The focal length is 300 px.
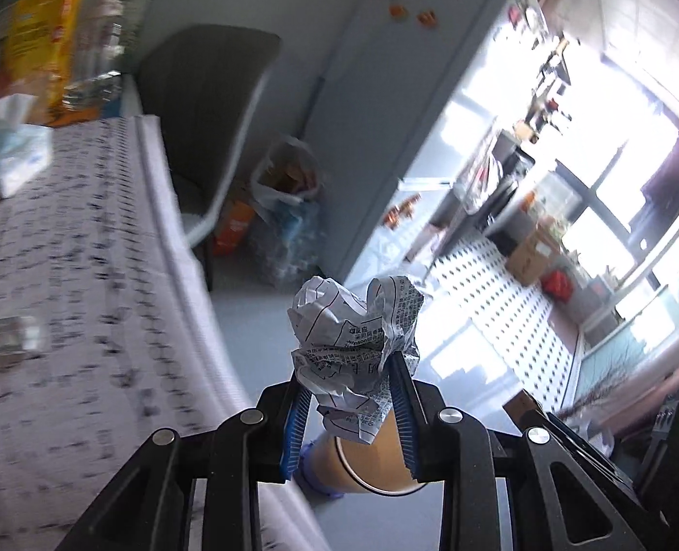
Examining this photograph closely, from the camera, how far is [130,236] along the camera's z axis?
0.216 metres

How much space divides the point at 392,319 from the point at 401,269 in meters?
1.532

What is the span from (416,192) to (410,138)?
0.792 ft

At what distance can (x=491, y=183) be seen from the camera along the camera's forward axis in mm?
1406

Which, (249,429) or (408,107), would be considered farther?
(408,107)

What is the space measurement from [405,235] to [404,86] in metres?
0.679

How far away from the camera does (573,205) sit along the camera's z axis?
2.174 metres

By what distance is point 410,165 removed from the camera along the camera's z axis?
2.939 feet

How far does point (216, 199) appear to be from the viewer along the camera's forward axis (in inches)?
27.54

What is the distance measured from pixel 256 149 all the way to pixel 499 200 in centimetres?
148.4

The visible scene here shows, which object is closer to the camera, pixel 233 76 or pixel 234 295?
pixel 233 76

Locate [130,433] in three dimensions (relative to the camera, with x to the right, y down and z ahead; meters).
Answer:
(-0.123, 0.090, 0.124)

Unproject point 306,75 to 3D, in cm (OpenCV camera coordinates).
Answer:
(-13.5, -78.3, 97.2)

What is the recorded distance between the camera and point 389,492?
16.83 inches

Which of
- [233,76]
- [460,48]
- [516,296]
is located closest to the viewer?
[233,76]

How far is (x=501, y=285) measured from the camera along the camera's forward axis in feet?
6.622

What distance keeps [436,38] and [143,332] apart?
1.007 m

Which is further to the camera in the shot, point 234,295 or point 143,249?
point 234,295

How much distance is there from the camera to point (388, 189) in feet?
3.212

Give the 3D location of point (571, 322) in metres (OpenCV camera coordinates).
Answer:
(2.220, 0.435, 2.199)

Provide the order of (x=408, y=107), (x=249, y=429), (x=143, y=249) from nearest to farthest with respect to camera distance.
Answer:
1. (x=249, y=429)
2. (x=143, y=249)
3. (x=408, y=107)

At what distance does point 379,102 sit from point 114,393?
1.035 m

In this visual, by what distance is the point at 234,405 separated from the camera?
17.4 cm
